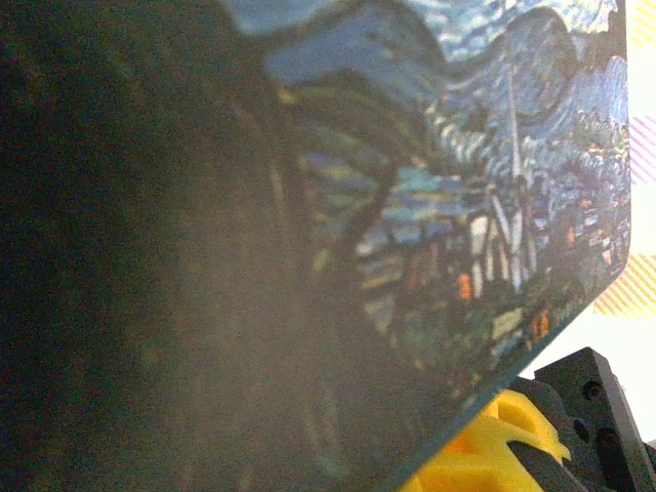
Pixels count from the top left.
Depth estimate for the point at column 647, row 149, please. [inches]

20.0 inches

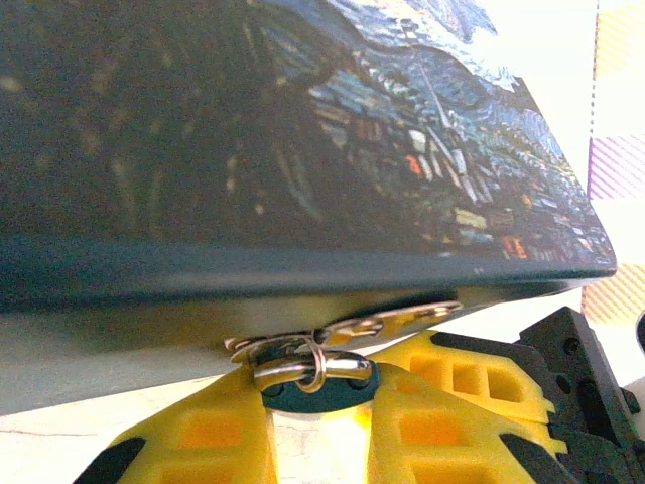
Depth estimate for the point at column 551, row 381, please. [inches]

4.9 inches

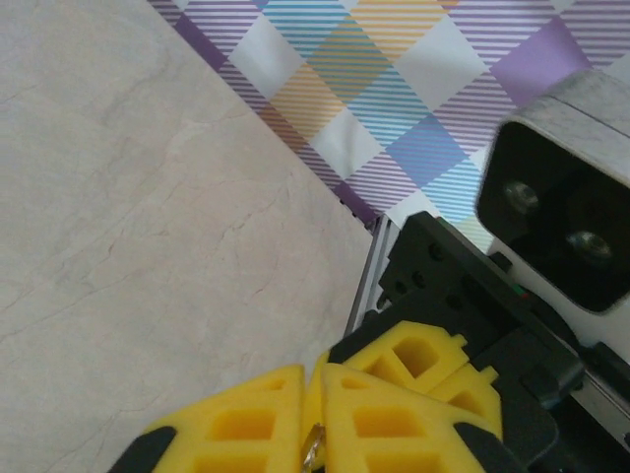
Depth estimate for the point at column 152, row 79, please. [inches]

17.1 inches

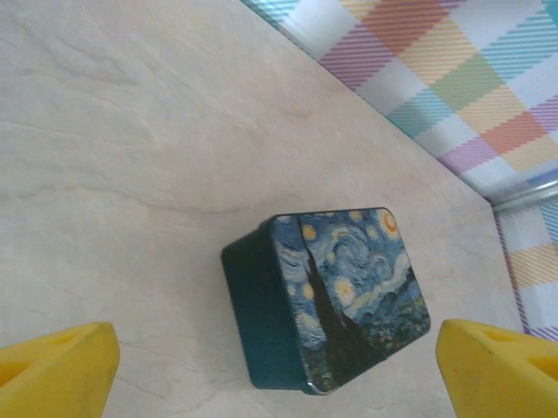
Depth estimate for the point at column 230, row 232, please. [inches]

12.5 inches

